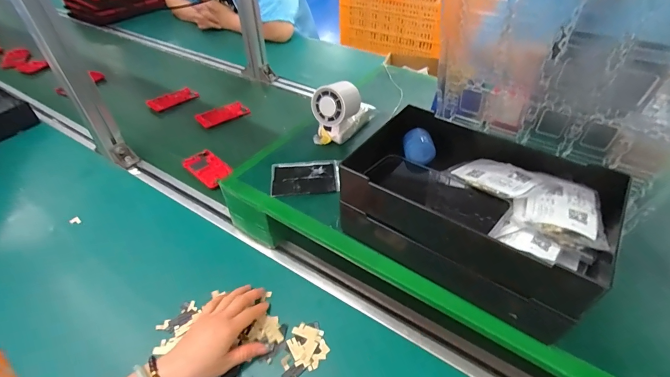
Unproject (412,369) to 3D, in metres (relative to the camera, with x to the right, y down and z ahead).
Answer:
(0.095, 0.221, 0.426)

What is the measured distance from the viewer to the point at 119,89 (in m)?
1.061

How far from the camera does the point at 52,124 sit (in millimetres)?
845

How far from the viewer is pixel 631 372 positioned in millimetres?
318

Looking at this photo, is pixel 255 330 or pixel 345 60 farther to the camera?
pixel 345 60

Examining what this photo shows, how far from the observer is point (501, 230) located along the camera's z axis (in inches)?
13.60

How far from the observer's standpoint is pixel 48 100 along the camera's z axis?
3.165 feet

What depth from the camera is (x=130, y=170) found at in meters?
0.710

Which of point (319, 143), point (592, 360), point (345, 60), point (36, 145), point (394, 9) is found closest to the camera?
point (592, 360)

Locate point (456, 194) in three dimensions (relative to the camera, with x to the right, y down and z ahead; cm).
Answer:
(15.4, 0.7, 44.2)

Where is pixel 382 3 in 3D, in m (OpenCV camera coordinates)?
(0.234, -0.906, 1.706)

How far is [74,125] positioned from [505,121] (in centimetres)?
92.4

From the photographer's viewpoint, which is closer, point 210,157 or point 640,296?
point 640,296

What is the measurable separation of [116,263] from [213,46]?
2.768 ft

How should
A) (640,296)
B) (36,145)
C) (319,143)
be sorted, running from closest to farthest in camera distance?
(640,296) → (319,143) → (36,145)

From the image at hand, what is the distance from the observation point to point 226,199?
53.4cm

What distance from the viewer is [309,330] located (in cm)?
46.4

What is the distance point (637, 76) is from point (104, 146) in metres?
0.823

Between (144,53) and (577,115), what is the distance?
1.268 meters

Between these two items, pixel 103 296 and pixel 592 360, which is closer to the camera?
pixel 592 360

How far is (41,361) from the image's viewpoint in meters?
0.688

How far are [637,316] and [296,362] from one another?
0.373 metres

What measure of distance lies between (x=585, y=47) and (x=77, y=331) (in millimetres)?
920
